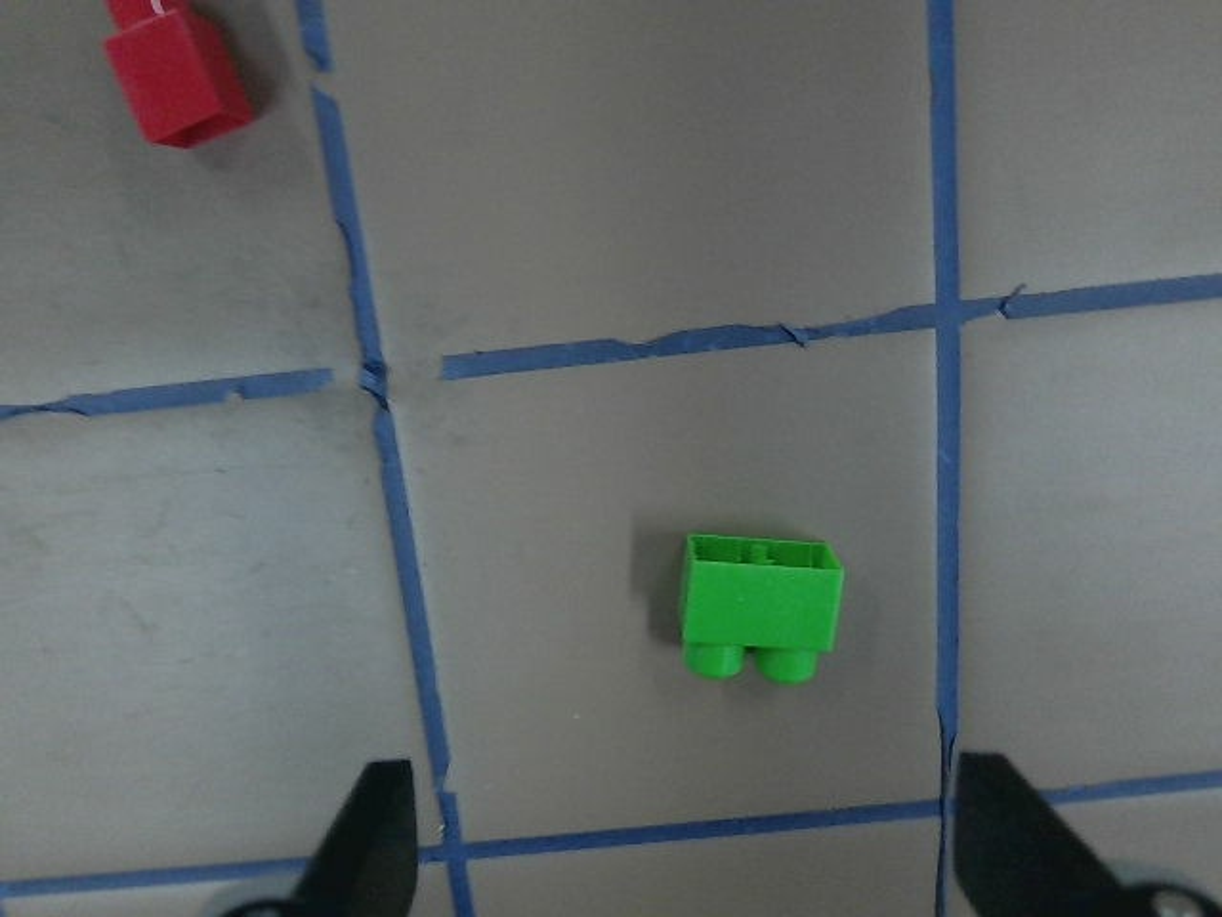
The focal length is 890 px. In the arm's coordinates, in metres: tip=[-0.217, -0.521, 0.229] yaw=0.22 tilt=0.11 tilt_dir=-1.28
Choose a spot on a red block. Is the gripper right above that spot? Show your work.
Red block: at (172, 62)
Spot straight below the gripper: (641, 486)
Gap right in the image ≈ -0.161 m
Gap up in the image ≈ 0.166 m
Image right, in the arm's axes = (cos(yaw), sin(yaw)) = (cos(0.22), sin(0.22)) = (0.976, 0.218)
Image up, in the arm's axes = (-sin(yaw), cos(yaw)) = (-0.218, 0.976)
Move = gap right * image right + gap up * image up = -0.161 * (0.976, 0.218) + 0.166 * (-0.218, 0.976) = (-0.193, 0.127) m
Target = tip + move = (-0.217, -0.521) + (-0.193, 0.127) = (-0.410, -0.394) m
Length of the move = sqrt((-0.193)^2 + 0.127^2) = 0.231 m
Lined up (within 0.02 m)? 0.231 >= 0.02, so no
